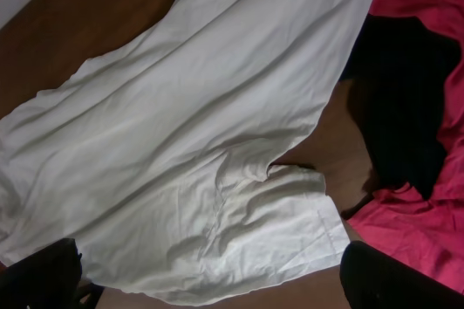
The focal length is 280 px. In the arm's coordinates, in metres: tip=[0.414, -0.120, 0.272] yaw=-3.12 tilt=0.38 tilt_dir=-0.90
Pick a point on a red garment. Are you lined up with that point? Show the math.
Red garment: pixel (433, 233)
Going straight down, the gripper lands at: (263, 152)
Gap right in the picture ~ 0.186 m
Gap up in the picture ~ -0.080 m
Picture right, in the arm's axes = (cos(yaw), sin(yaw)) = (cos(-3.12), sin(-3.12)) = (-1.000, -0.022)
Picture up, in the arm's axes = (-sin(yaw), cos(yaw)) = (0.022, -1.000)
Move = gap right * picture right + gap up * picture up = 0.186 * (-1.000, -0.022) + (-0.080) * (0.022, -1.000) = (-0.188, 0.076) m
Goal = tip + move = (0.414, -0.120) + (-0.188, 0.076) = (0.226, -0.044) m
Distance to move = sqrt((-0.188)**2 + 0.076**2) = 0.203 m
Lined up (within 0.02 m)? 0.203 >= 0.02, so no
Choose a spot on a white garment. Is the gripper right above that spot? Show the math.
White garment: pixel (120, 165)
Going straight down, the gripper lands at: (263, 152)
Gap right in the picture ~ -0.206 m
Gap up in the picture ~ -0.027 m
Picture right, in the arm's axes = (cos(yaw), sin(yaw)) = (cos(-3.12), sin(-3.12)) = (-1.000, -0.022)
Picture up, in the arm's axes = (-sin(yaw), cos(yaw)) = (0.022, -1.000)
Move = gap right * picture right + gap up * picture up = -0.206 * (-1.000, -0.022) + (-0.027) * (0.022, -1.000) = (0.205, 0.032) m
Goal = tip + move = (0.414, -0.120) + (0.205, 0.032) = (0.619, -0.088) m
Distance to move = sqrt(0.205**2 + 0.032**2) = 0.207 m
Lined up (within 0.02 m)? 0.207 >= 0.02, so no
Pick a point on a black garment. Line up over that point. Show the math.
Black garment: pixel (406, 57)
Going straight down, the gripper lands at: (263, 152)
Gap right in the picture ~ 0.143 m
Gap up in the picture ~ 0.106 m
Picture right, in the arm's axes = (cos(yaw), sin(yaw)) = (cos(-3.12), sin(-3.12)) = (-1.000, -0.022)
Picture up, in the arm's axes = (-sin(yaw), cos(yaw)) = (0.022, -1.000)
Move = gap right * picture right + gap up * picture up = 0.143 * (-1.000, -0.022) + 0.106 * (0.022, -1.000) = (-0.141, -0.109) m
Goal = tip + move = (0.414, -0.120) + (-0.141, -0.109) = (0.273, -0.229) m
Distance to move = sqrt((-0.141)**2 + (-0.109)**2) = 0.178 m
Lined up before moving (within 0.02 m)? 0.178 >= 0.02, so no
